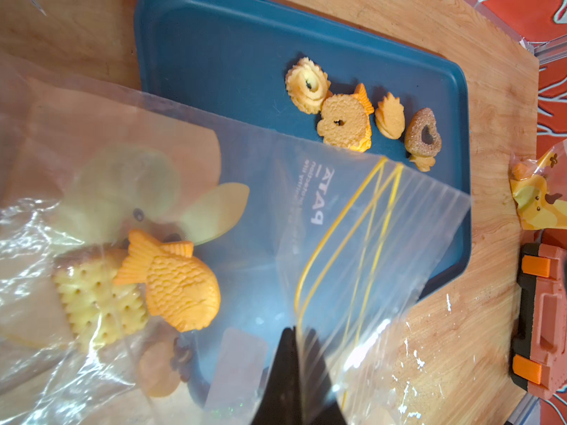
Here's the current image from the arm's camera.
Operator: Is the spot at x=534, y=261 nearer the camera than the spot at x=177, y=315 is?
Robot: no
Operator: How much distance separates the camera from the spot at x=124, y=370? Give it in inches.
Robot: 5.8
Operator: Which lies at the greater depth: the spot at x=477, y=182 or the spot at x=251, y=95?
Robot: spot at x=477, y=182
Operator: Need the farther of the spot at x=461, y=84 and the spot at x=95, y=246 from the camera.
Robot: spot at x=461, y=84
